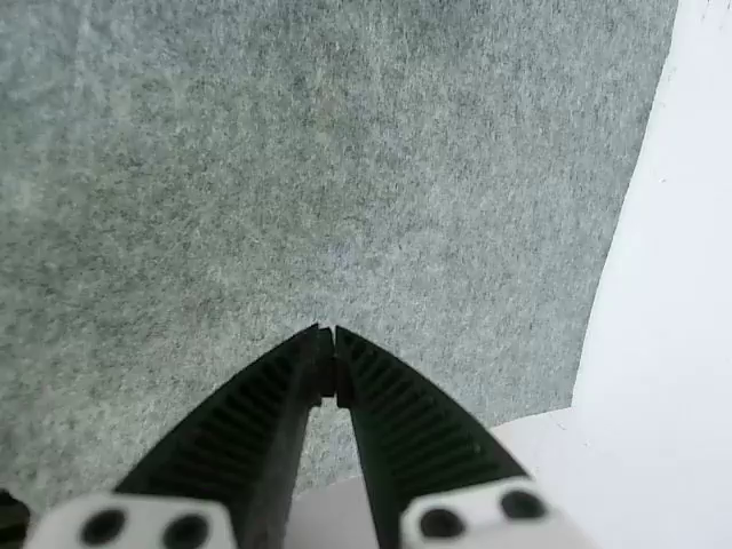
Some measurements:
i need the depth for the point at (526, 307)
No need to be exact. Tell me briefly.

Approximately 13 in.

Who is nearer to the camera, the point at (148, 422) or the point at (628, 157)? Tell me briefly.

It looks like the point at (148, 422) is nearer.

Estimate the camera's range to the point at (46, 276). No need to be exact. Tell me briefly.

The point at (46, 276) sits about 6 in away.

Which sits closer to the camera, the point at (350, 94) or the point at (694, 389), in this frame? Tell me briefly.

Should be the point at (350, 94).

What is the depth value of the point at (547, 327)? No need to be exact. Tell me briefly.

Depth: 15 in.

